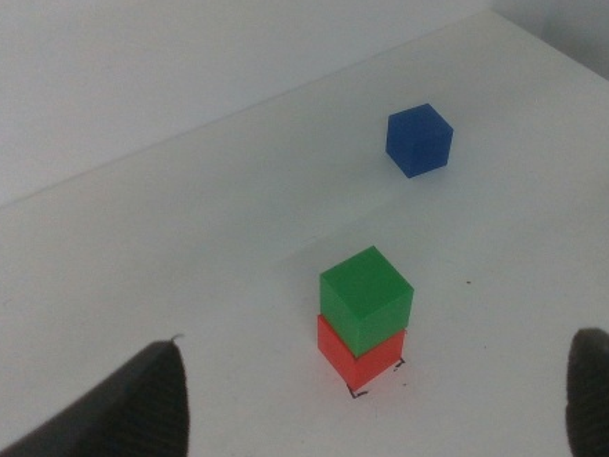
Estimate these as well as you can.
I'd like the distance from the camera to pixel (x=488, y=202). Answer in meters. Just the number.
0.614
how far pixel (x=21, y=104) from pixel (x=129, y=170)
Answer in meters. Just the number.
0.123
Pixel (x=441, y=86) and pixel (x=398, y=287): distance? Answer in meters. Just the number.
0.376
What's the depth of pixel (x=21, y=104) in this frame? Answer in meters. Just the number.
0.603
